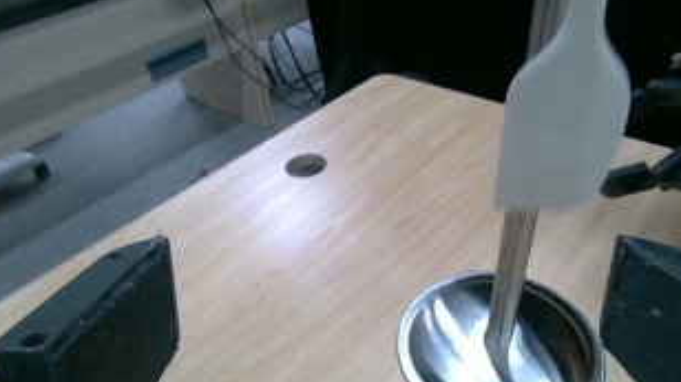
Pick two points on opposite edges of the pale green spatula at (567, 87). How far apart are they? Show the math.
Physical span ≈ 4.0 cm
Opposite edges: (513, 81), (629, 95)
Span in the image = √((629 - 513)² + (95 - 81)²) = 117 px
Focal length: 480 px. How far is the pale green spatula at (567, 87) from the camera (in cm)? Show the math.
Depth = focal length · physical span / span in the image = 480 · 4.0 / 117 = 16.4 cm
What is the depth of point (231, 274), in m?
0.448
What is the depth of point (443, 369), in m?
0.348
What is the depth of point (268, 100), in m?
1.763
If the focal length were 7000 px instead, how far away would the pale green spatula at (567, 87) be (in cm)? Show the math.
Depth = focal length · physical span / span in the image = 7000 · 4.0 / 117 = 239.3 cm
